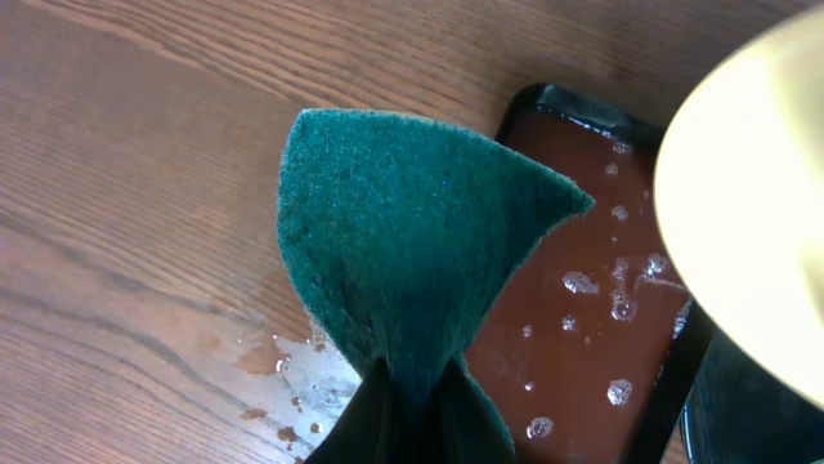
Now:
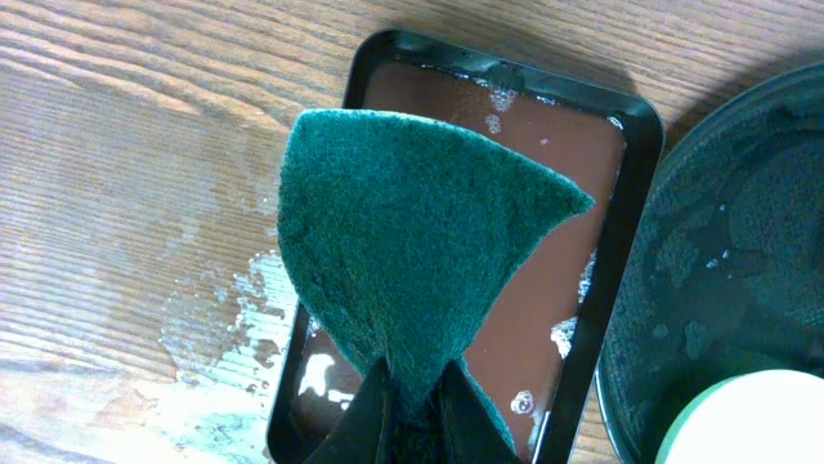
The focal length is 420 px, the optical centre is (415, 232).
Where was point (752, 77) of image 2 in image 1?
out of view
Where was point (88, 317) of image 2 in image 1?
[252, 276]
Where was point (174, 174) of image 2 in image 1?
hidden
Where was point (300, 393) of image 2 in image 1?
hidden
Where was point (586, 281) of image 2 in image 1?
[682, 320]
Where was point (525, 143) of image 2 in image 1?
[638, 190]
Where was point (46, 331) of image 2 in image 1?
[220, 281]
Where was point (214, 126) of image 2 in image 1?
hidden
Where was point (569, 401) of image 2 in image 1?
[655, 429]
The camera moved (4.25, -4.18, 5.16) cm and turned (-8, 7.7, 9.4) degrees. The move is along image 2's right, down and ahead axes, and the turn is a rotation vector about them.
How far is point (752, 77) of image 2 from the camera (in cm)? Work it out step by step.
Same point in image 1: out of view, so can't triangulate
Depth ≈ 28.5 cm
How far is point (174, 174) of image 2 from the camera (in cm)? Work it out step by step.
Same point in image 1: hidden, so can't triangulate
Depth ≈ 27.0 cm
